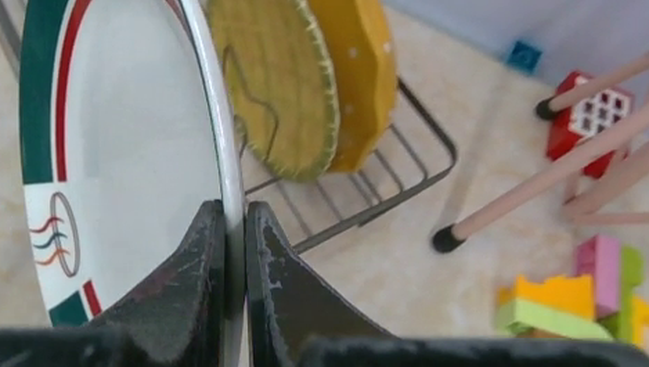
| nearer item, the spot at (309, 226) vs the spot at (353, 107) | The spot at (353, 107) |
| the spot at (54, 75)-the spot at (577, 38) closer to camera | The spot at (54, 75) |
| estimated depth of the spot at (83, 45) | 20.2 cm |
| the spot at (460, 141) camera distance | 59.0 cm |
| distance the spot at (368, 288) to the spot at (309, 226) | 6.8 cm |
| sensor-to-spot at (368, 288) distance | 49.3 cm |
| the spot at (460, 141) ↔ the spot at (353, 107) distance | 20.5 cm |
